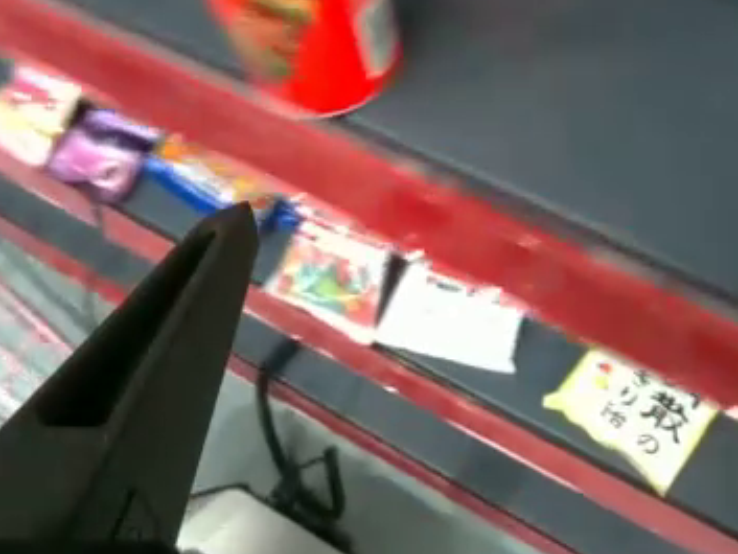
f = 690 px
Point (642,130) has a depth from the camera of 26 cm.
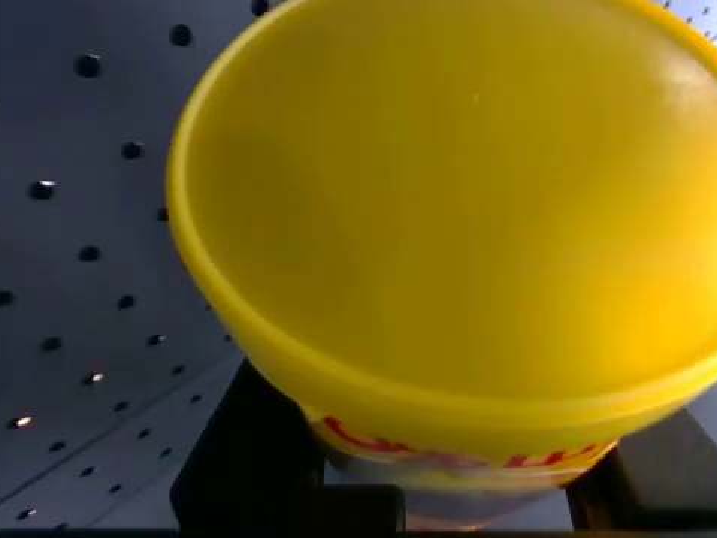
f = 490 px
Point (73,483) has a depth from the camera of 23 cm.
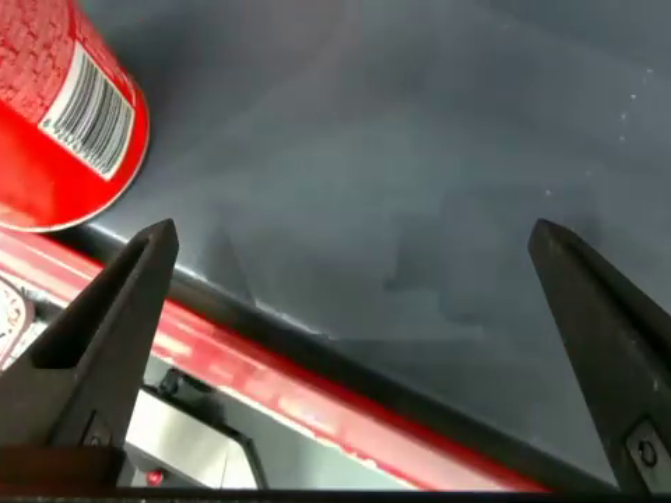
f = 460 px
Point (559,284) has a depth from the camera of 11 cm.
